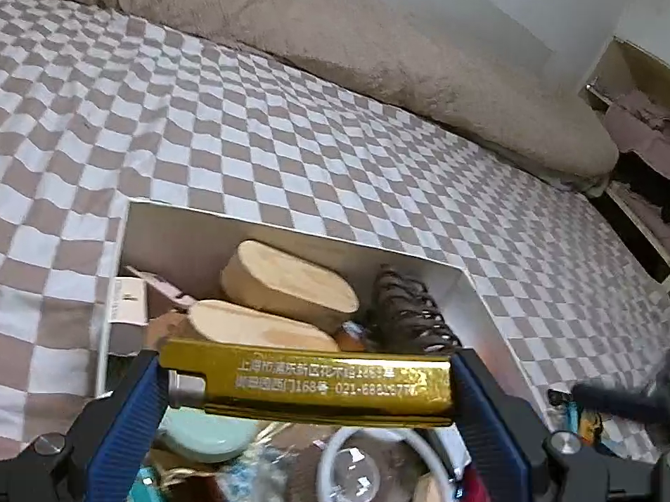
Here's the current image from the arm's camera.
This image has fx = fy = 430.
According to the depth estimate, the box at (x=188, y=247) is 0.257 metres from the camera.
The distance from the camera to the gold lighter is 0.101 metres.
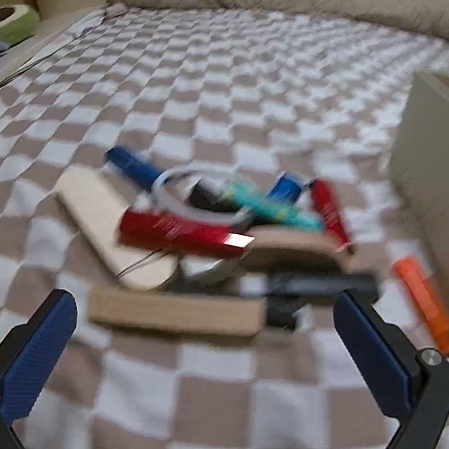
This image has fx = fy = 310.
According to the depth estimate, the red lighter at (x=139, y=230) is 0.185 metres from the camera.
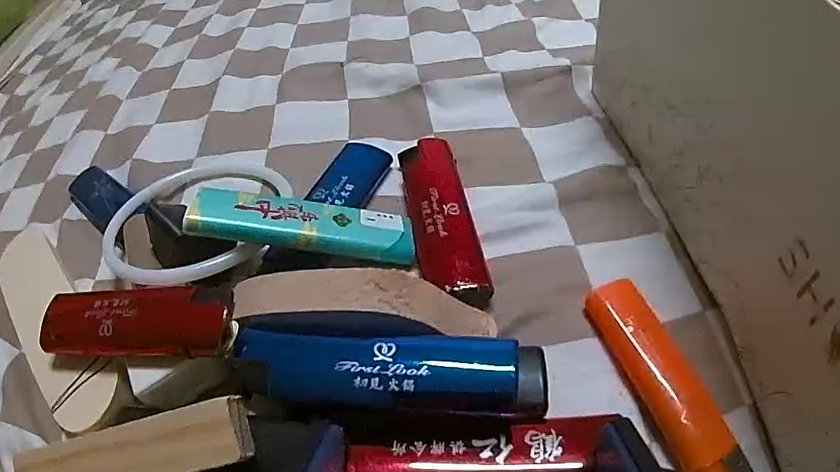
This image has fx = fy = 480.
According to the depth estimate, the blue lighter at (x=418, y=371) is 0.121 metres from the camera.
